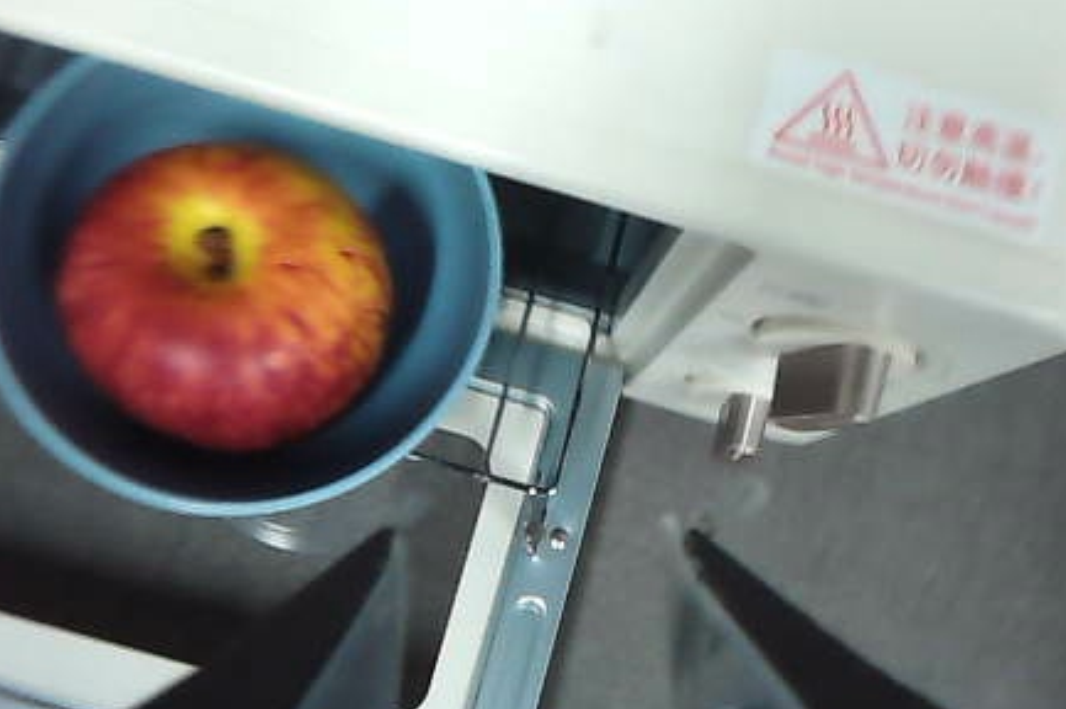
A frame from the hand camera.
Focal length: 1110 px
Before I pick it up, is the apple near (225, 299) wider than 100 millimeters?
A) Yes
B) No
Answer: B
